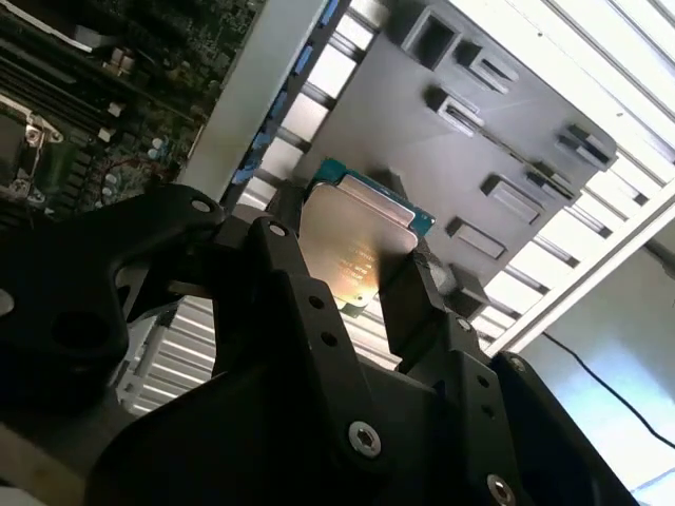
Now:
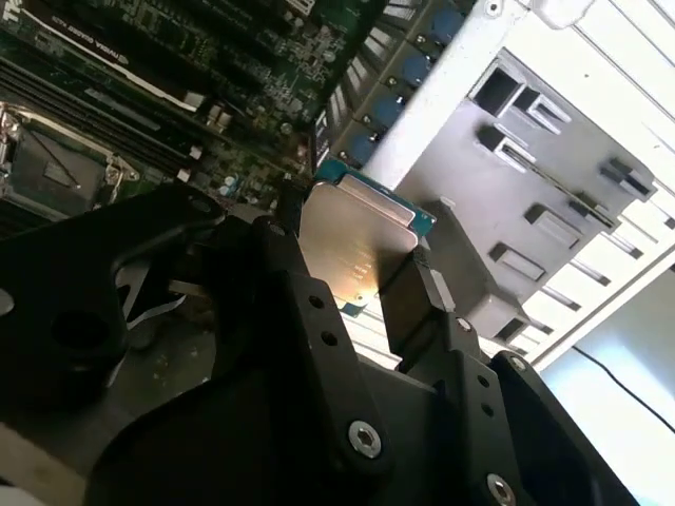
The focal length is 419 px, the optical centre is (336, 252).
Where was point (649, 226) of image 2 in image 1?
[616, 201]
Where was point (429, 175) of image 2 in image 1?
[375, 142]
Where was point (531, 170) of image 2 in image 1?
[481, 135]
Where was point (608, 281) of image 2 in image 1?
[576, 263]
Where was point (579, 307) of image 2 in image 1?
[548, 290]
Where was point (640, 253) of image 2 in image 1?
[609, 232]
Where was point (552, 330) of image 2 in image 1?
[520, 315]
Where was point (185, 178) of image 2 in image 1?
[106, 138]
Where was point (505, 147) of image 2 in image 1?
[450, 107]
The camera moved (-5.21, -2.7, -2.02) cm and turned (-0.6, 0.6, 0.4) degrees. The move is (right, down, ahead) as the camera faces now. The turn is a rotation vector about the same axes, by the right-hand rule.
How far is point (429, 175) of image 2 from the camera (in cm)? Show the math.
Same point in image 1: (375, 142)
Lens distortion: small
With the camera's turn undone = (375, 142) rotated by (0.6, -0.6, -0.4) degrees = (370, 137)
Parallax in x = 370 - 429 = -59 px
Pixels from centre = 370 - 336 = 34 px
Depth = (focal length * move right - pixels from centre * move ahead) / parallax = (419 * (-5.21) - 34 * (-2.02)) / (-59) = (-2182.99 - (-68.68)) / (-59) = -2114.31 / (-59) = 35.8 cm
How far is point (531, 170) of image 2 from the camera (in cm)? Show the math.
Same point in image 1: (481, 135)
Lens distortion: small
With the camera's turn undone = (481, 135) rotated by (0.6, -0.6, -0.4) degrees = (476, 130)
Parallax in x = 476 - 531 = -55 px
Pixels from centre = 476 - 336 = 140 px
Depth = (focal length * move right - pixels from centre * move ahead) / parallax = (419 * (-5.21) - 140 * (-2.02)) / (-55) = (-2182.99 - (-282.8)) / (-55) = -1900.19 / (-55) = 34.5 cm
